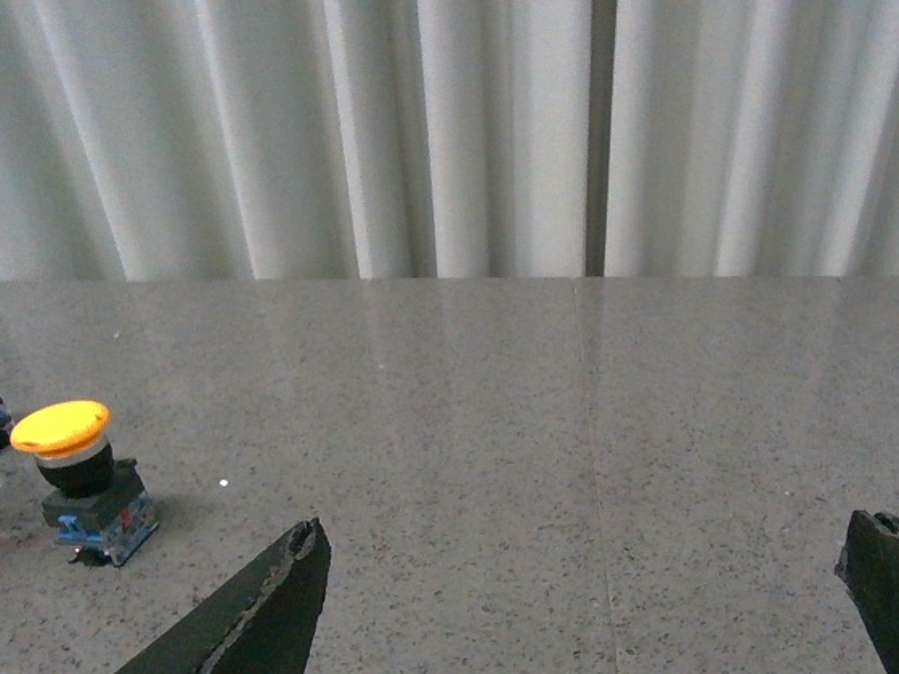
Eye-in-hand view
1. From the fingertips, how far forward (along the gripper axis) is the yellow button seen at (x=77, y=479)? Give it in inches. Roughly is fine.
about 6 in
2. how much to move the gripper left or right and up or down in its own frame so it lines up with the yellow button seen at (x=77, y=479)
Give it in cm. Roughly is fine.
left 21 cm, down 11 cm
